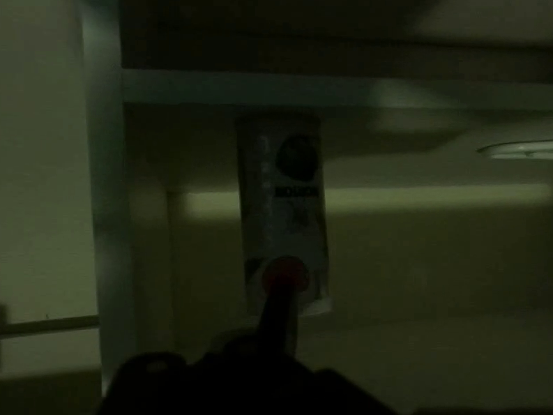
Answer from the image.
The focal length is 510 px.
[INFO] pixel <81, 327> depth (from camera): 55.9 cm
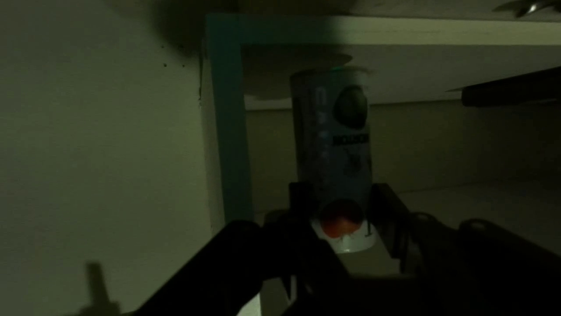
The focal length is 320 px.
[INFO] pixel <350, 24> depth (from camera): 15.2 cm
